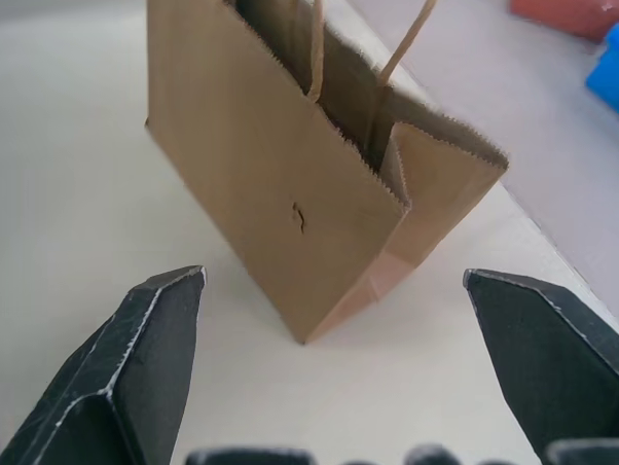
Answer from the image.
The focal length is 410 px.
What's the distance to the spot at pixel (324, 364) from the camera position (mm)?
Roughly 244 mm.
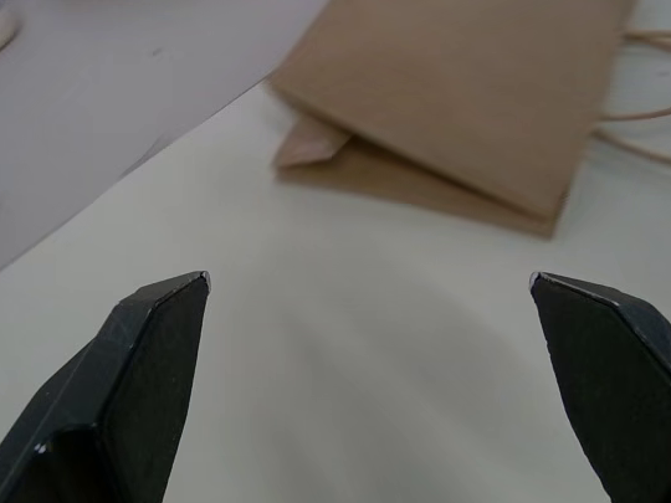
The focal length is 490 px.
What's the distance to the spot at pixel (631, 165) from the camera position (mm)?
Roughly 220 mm.
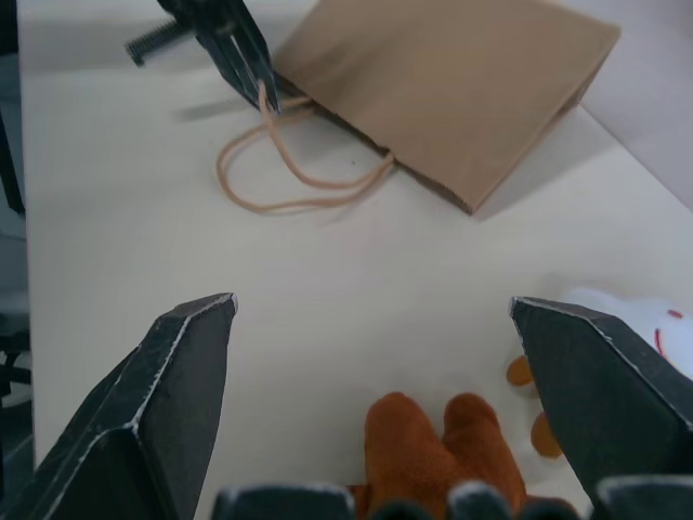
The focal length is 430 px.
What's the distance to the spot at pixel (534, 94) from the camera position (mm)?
Roughly 266 mm.
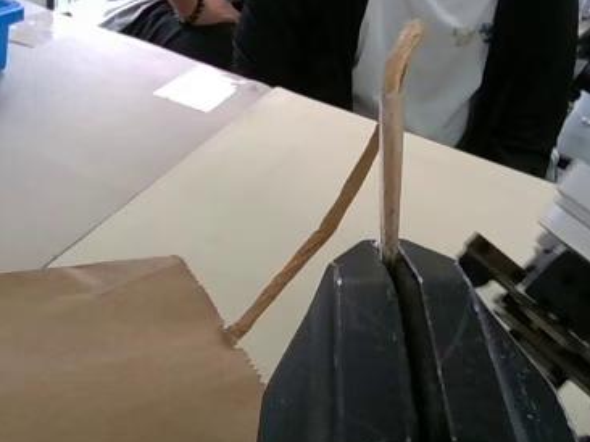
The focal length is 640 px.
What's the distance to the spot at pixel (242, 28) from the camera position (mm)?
Roughly 1011 mm.
